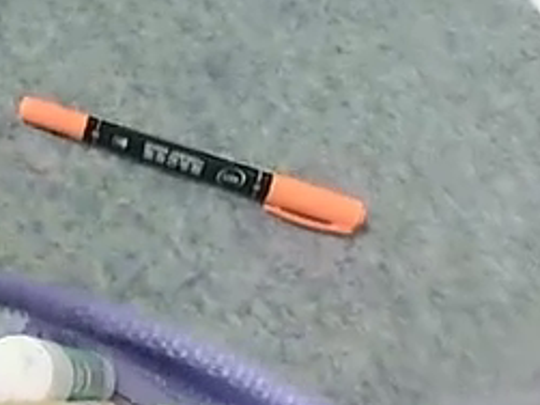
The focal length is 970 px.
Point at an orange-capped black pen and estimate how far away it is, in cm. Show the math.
Position in the image: (190, 160)
Endpoints: (18, 112), (366, 224)
Size in pixels = sqrt((366 - 18)**2 + (224 - 112)**2) = 366 px
Physical size ~ 14.3 cm
Depth = focal length * physical size / size in pixels = 970 * 14.3 / 366 = 37.9 cm
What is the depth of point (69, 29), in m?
0.401
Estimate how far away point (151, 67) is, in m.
0.406
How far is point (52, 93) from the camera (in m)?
0.385
